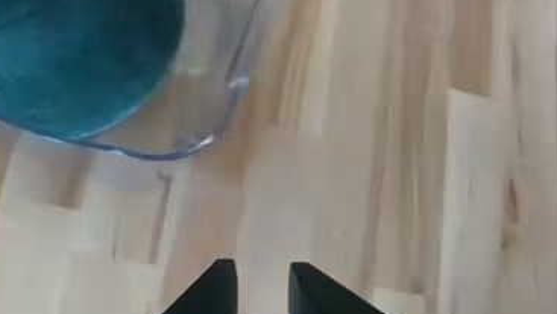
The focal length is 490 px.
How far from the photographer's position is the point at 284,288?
0.936 feet

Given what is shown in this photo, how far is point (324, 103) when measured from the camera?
12.86 inches

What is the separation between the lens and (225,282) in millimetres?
90

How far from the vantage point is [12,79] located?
0.718ft

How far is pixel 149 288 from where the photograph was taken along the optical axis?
0.263 metres

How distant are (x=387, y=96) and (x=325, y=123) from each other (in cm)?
5.0

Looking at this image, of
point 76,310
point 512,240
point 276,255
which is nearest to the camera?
point 76,310

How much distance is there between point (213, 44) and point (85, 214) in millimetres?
132

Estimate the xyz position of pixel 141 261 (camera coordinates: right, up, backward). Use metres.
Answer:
(-0.077, -0.059, -0.265)

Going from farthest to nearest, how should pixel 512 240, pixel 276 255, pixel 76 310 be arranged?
pixel 512 240 → pixel 276 255 → pixel 76 310

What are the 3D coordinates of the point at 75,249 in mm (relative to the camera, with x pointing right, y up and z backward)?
(-112, -51, -256)

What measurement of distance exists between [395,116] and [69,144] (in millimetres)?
208

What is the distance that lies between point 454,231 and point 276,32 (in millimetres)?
174

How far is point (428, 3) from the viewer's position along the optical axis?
14.70 inches

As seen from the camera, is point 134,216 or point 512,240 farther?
point 512,240

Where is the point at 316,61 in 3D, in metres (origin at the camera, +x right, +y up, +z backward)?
(0.024, 0.062, -0.333)

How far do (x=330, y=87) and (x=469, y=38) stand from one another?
0.119 meters

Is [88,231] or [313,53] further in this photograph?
[313,53]

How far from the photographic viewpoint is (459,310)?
315 millimetres

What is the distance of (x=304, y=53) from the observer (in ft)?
1.090

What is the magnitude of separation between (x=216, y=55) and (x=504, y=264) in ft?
0.762

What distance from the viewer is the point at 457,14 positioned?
1.241 feet
